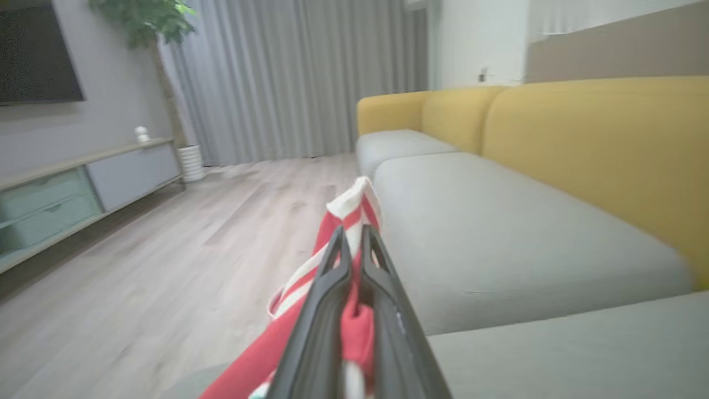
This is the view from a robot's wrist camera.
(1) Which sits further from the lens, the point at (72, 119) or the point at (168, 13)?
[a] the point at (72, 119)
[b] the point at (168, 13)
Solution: [b] the point at (168, 13)
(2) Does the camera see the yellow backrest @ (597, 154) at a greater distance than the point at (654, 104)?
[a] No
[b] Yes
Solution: [b] Yes
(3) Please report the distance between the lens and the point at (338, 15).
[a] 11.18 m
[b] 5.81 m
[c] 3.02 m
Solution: [c] 3.02 m
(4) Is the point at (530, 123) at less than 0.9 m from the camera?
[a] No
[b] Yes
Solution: [a] No
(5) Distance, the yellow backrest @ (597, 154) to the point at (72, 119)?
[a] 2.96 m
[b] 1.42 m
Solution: [a] 2.96 m
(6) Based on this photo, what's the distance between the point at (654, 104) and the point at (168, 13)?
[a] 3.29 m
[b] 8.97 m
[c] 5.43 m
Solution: [a] 3.29 m
